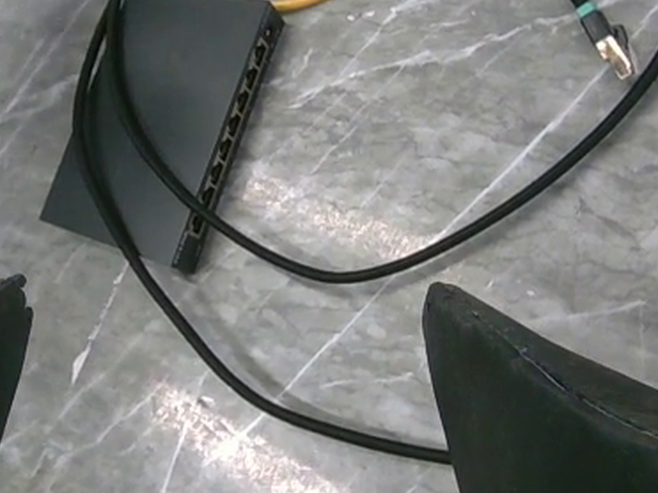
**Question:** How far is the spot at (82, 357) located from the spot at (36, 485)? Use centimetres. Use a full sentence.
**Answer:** From the spot at (82, 357) to the spot at (36, 485) it is 7.7 centimetres.

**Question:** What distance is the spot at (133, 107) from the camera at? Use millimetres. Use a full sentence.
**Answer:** The depth of the spot at (133, 107) is 397 millimetres.

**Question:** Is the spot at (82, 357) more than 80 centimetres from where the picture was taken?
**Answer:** No.

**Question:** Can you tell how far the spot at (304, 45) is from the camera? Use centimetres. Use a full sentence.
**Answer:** The z-distance from the camera to the spot at (304, 45) is 39.9 centimetres.

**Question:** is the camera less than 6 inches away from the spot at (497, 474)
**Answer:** Yes.

